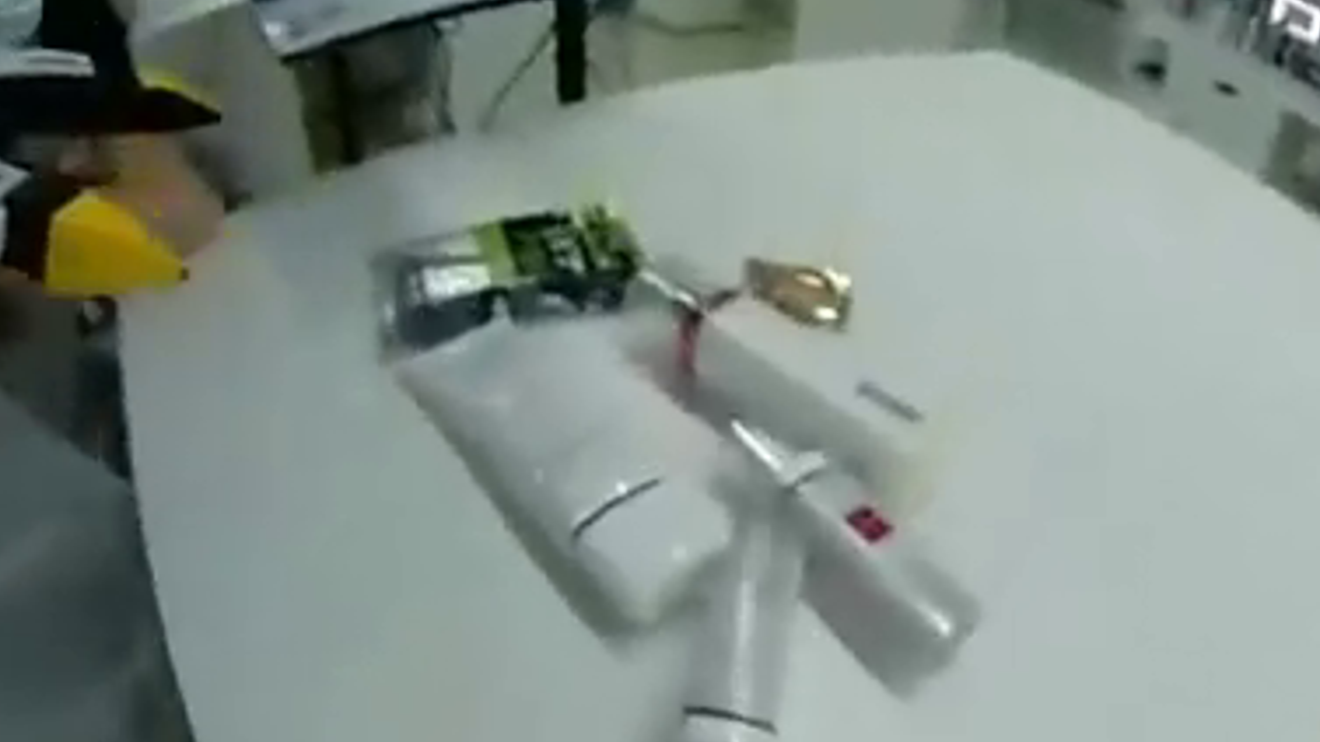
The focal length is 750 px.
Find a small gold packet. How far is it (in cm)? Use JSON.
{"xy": [800, 288], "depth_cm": 41.5}
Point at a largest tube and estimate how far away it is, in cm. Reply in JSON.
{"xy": [558, 449], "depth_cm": 28.7}
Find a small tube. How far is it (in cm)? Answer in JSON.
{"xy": [716, 701], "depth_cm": 21.4}
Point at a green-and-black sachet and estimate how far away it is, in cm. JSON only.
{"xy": [512, 267], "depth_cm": 41.3}
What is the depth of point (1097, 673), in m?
0.256
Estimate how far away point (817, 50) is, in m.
2.616
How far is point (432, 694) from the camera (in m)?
0.239
